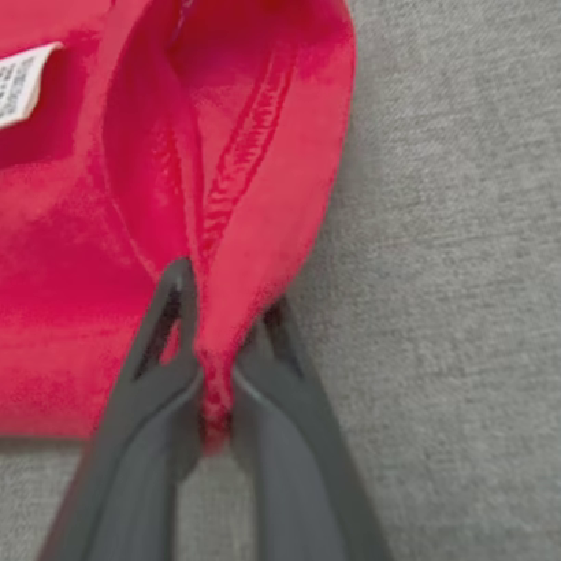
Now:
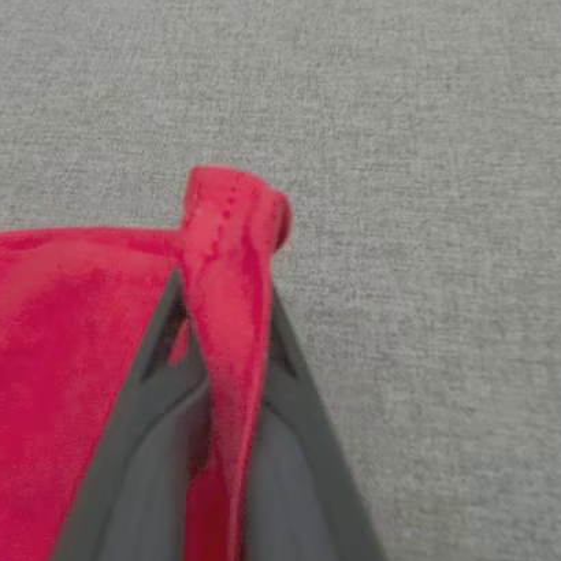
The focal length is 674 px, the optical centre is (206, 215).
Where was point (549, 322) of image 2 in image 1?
out of view
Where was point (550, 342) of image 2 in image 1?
out of view
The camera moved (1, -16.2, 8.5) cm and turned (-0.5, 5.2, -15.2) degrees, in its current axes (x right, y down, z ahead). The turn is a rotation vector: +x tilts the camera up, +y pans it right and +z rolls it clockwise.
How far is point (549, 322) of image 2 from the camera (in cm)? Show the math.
In image 1: out of view, so can't triangulate
Depth ≈ 13.6 cm
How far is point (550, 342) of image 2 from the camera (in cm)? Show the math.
In image 1: out of view, so can't triangulate
Depth ≈ 13.3 cm
